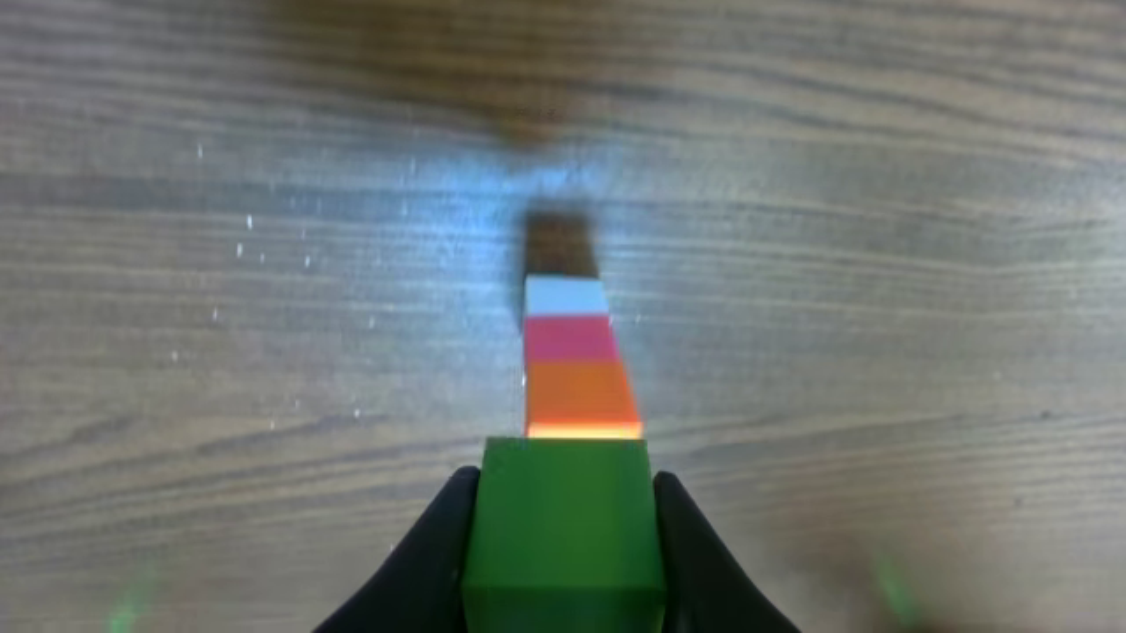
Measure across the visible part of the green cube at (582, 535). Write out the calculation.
Physical size: about 2.6 cm
Edge pixels: (470, 535), (657, 535)
Apparent size = 657 - 470 = 187 px
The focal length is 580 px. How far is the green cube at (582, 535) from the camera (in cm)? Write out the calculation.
Distance from the camera = focal length * physical size / apparent size = 580 * 2.6 / 187 = 8.1 cm
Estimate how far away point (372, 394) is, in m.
0.21
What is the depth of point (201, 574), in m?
0.26
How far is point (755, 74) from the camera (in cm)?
16.5
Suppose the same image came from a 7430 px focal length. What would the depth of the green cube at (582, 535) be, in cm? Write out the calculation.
Distance from the camera = focal length * physical size / apparent size = 7430 * 2.6 / 187 = 103.3 cm
